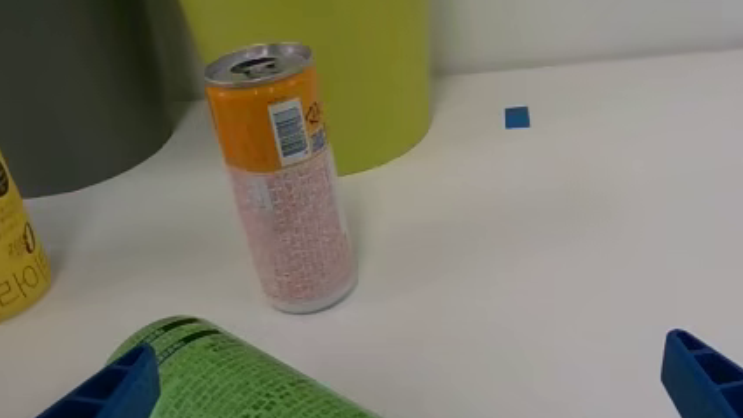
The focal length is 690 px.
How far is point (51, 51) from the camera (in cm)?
47.0
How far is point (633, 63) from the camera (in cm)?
60.9
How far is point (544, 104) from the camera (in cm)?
55.7
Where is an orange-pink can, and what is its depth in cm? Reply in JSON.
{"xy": [284, 174], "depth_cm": 31.9}
